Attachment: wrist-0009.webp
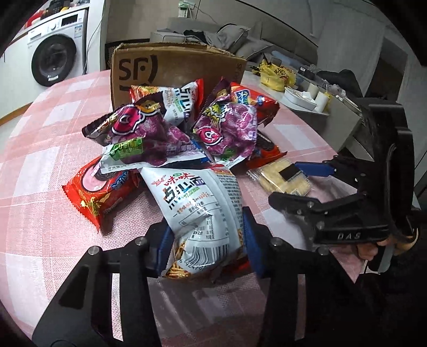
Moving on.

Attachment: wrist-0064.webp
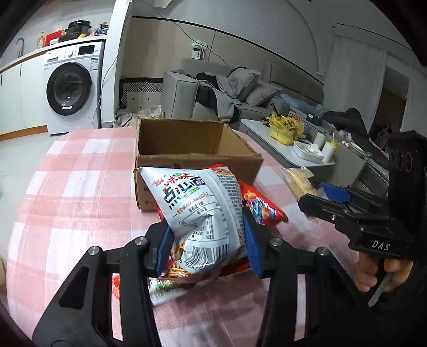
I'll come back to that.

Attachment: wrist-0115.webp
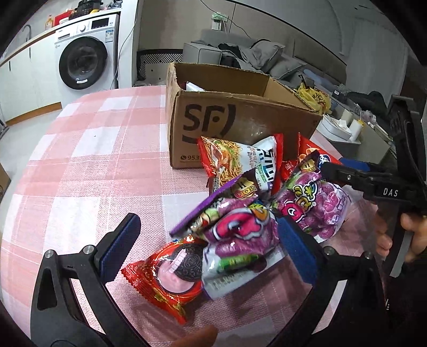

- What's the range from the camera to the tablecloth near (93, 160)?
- 24.3 centimeters
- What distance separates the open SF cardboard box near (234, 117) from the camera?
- 20.9 centimeters
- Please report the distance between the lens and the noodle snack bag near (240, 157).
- 20.3 centimeters
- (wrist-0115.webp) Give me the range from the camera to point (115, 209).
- 19.2 centimeters
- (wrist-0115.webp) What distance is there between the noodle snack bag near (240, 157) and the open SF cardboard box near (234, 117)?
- 5.4 centimeters
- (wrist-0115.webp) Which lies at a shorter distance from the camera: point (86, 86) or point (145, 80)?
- point (86, 86)
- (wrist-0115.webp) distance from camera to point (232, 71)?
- 34.2 centimeters
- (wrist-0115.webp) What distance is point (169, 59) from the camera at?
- 204.9 centimeters
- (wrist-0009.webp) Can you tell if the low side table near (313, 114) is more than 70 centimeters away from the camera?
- yes
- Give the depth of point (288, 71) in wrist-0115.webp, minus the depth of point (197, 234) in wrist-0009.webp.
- 193.5 centimeters
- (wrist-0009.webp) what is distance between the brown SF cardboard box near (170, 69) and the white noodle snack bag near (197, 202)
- 23.3 centimeters
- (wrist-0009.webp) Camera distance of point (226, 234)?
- 9.8 centimeters
